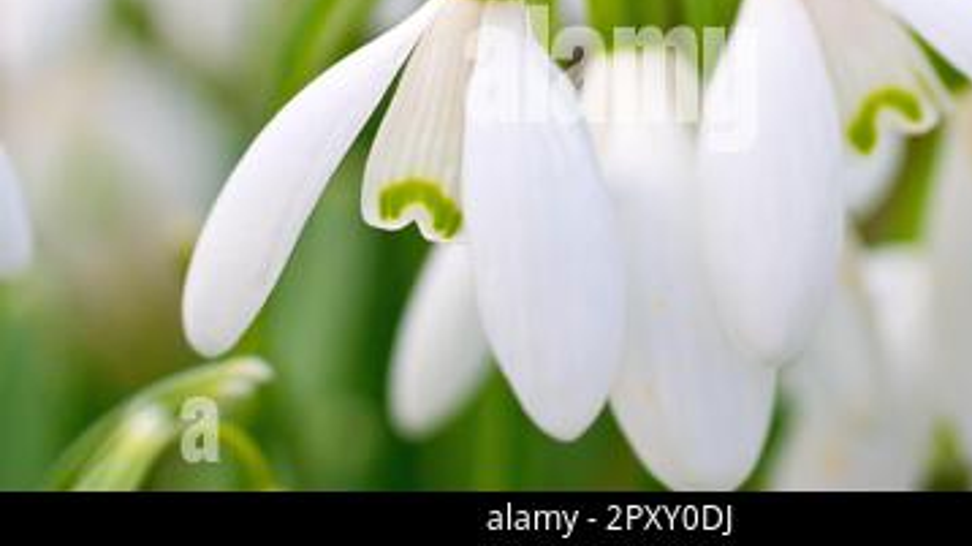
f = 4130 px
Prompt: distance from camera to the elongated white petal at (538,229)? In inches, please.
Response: roughly 7.7 inches

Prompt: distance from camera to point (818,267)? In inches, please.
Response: roughly 7.9 inches

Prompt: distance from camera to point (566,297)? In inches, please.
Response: roughly 7.7 inches

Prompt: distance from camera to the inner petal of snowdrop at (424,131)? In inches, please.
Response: roughly 8.0 inches

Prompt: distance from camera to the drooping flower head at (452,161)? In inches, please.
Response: roughly 8.0 inches

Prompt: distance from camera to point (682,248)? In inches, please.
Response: roughly 8.3 inches

